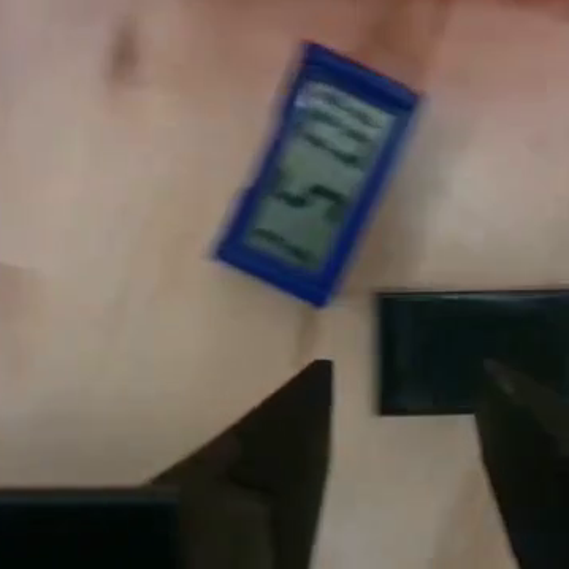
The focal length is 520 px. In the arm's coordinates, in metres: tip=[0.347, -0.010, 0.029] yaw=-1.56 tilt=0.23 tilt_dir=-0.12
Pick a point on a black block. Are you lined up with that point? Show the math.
Black block: at (485, 349)
Spot straight below the gripper: (395, 348)
Gap right in the image ≈ 0.024 m
Gap up in the image ≈ -0.001 m
Image right, in the arm's axes = (cos(yaw), sin(yaw)) = (cos(-1.56), sin(-1.56)) = (0.011, -1.000)
Image up, in the arm's axes = (-sin(yaw), cos(yaw)) = (1.000, 0.011)
Move = gap right × image right + gap up × image up = 0.024 × (0.011, -1.000) + (-0.001) × (1.000, 0.011) = (-0.001, -0.024) m
New position = tip + move = (0.347, -0.010) + (-0.001, -0.024) = (0.346, -0.034) m
Length of the move = √((-0.001)² + (-0.024)²) = 0.024 m
Lined up (within 0.02 m)? 0.024 ≥ 0.02, so no
